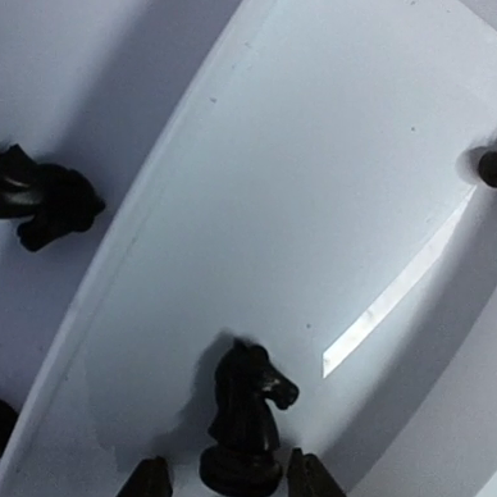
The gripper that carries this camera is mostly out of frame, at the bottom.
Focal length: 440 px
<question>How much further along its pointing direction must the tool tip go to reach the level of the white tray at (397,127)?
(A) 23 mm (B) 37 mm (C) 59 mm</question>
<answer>A</answer>
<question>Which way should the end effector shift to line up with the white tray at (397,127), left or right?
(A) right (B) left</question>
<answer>A</answer>
